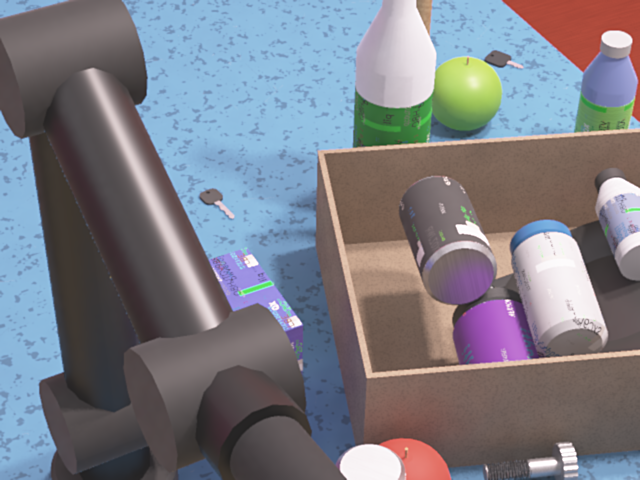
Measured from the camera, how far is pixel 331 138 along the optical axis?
167.5cm

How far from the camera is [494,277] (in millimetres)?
1341

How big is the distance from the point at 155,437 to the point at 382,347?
0.513 m

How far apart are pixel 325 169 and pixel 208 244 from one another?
0.168 metres

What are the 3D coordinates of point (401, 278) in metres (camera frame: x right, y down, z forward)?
(0.079, 0.037, 1.502)

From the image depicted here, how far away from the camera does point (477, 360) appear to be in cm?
131.2

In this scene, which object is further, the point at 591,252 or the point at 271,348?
the point at 591,252

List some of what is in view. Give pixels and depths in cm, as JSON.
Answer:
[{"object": "key", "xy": [500, 60], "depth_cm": 178.7}, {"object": "bottle", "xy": [620, 219], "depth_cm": 141.5}]

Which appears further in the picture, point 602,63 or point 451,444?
point 602,63

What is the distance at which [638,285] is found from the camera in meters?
1.415

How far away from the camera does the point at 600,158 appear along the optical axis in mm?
1509

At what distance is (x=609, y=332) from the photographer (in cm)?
138.1

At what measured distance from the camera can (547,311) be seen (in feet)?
4.237

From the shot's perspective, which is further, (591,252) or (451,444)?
(591,252)

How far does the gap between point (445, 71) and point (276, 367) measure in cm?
78.9

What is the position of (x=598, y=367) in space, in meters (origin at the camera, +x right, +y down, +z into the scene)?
(0.229, 0.105, 1.267)

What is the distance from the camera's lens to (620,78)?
1.552 m

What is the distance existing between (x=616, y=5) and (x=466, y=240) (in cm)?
215.2
